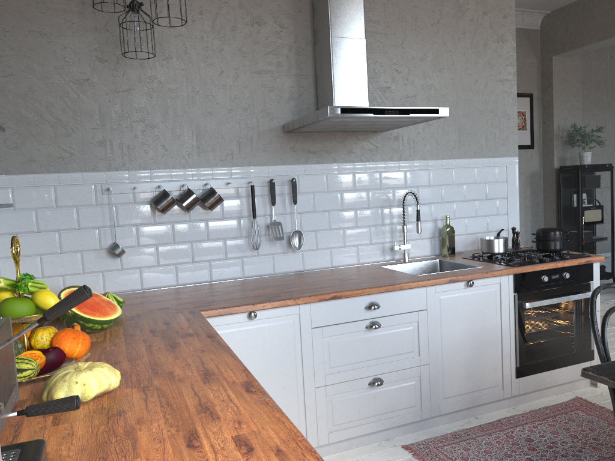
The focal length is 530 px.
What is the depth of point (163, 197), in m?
2.86
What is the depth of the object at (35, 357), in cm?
157.7
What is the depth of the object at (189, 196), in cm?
296.6
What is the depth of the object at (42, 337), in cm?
170.0
